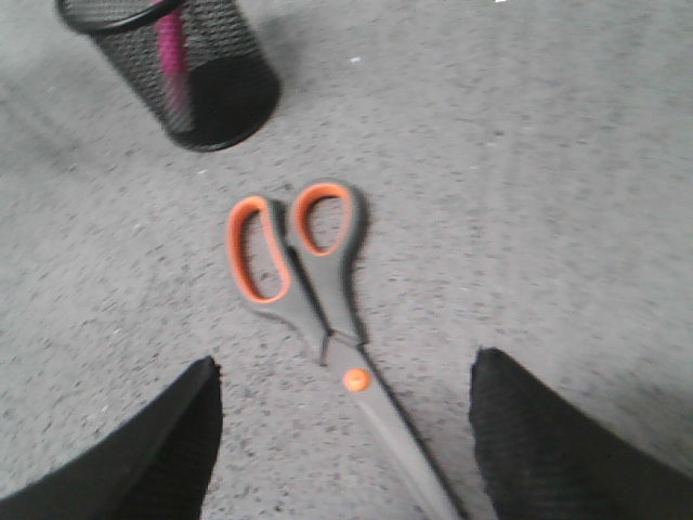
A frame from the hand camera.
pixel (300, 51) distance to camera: 0.357 m
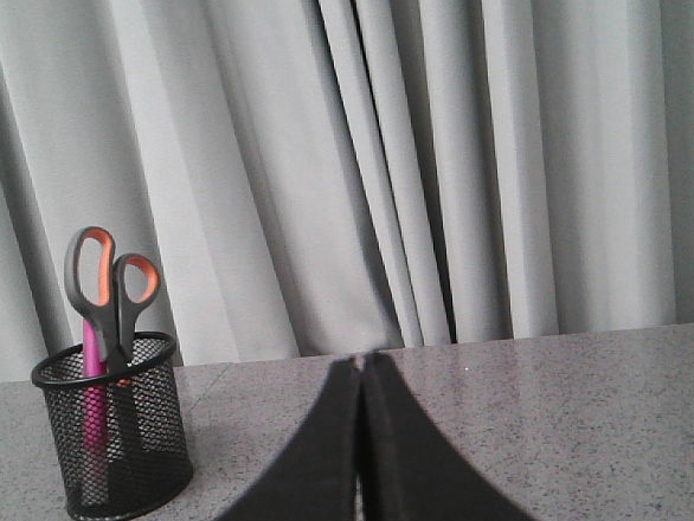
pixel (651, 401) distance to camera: 0.434 m
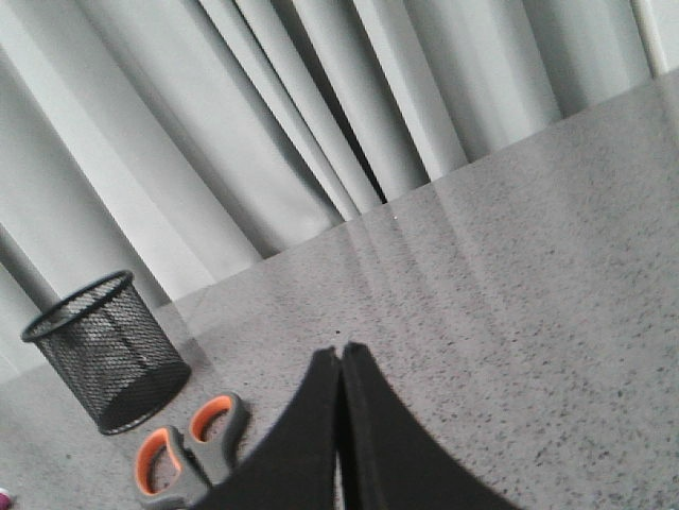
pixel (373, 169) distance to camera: 0.625 m
